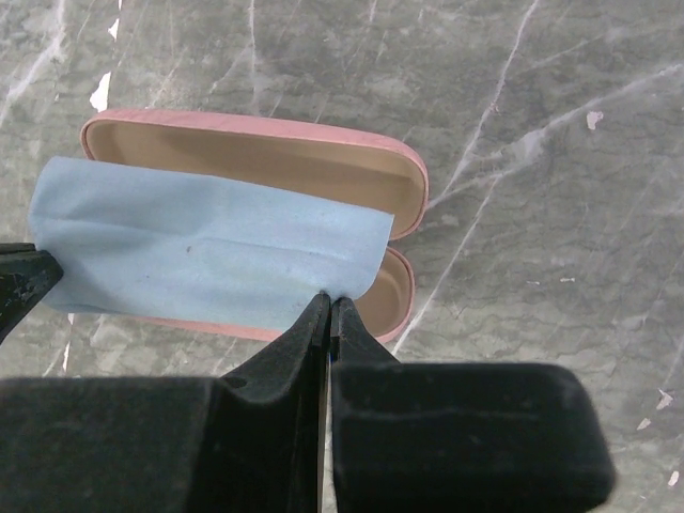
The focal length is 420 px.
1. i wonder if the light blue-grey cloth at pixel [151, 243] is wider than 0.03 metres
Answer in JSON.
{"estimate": true}
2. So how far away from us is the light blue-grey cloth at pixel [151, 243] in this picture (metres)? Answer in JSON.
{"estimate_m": 0.164}
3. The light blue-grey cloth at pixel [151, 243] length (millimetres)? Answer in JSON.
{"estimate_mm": 131}
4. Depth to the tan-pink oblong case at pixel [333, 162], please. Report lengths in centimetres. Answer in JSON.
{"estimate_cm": 18.4}
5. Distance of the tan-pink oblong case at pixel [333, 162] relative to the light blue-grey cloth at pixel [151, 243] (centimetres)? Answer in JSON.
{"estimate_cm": 8.2}
